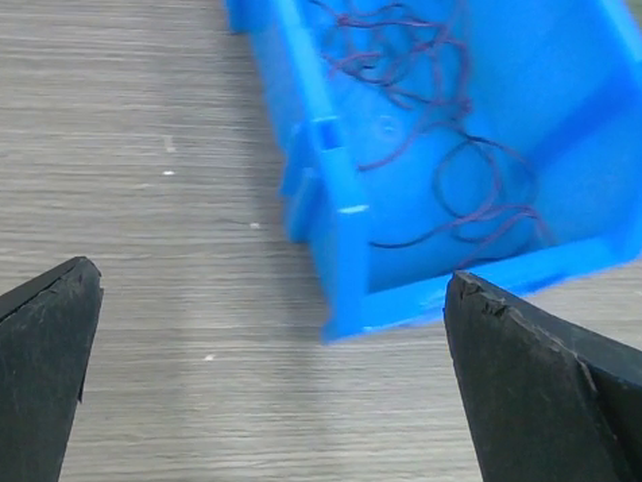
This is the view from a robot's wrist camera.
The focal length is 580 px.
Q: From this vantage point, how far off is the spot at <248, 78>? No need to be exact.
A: 340 mm.
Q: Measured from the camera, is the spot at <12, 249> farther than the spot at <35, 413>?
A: Yes.
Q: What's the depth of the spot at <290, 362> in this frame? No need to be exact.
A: It's about 295 mm away.
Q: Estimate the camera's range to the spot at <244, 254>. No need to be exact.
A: Approximately 307 mm.
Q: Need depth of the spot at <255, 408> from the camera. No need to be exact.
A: 285 mm or so.
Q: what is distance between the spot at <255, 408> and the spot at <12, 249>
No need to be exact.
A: Somewhere around 147 mm.
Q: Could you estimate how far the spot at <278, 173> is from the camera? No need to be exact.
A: Somewhere near 324 mm.
